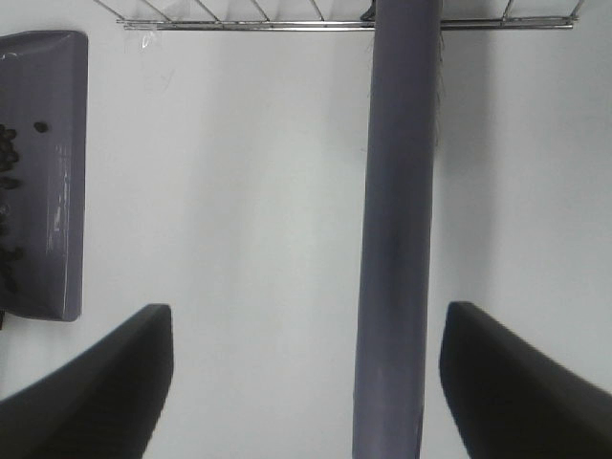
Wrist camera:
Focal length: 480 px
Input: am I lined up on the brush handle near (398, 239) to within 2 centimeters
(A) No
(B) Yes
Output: A
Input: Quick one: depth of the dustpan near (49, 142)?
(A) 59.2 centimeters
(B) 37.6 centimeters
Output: B
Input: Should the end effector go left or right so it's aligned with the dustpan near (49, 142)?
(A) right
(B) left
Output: B
